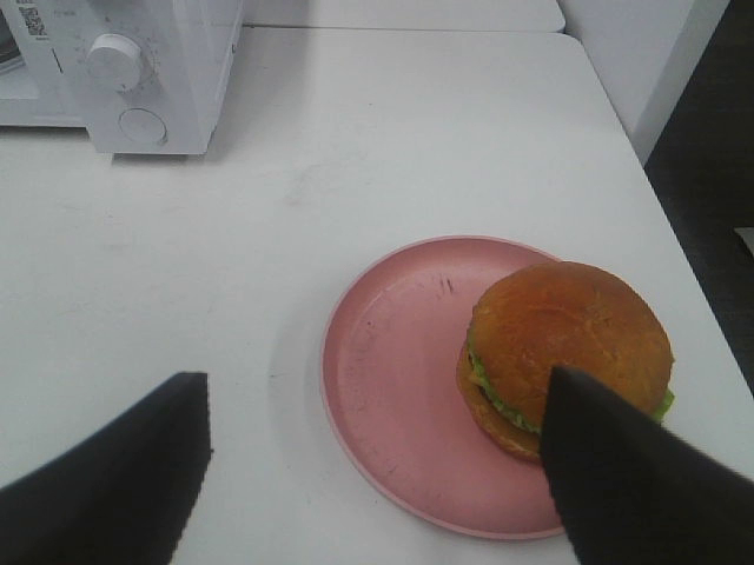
The lateral offset of the burger from the gripper fingertips is 10.1 centimetres to the right.
Along the gripper's pointing direction, the pink plate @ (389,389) lies ahead of the fingertips by 22.9 centimetres.
In the photo, the pink plate is found to the right of the gripper.
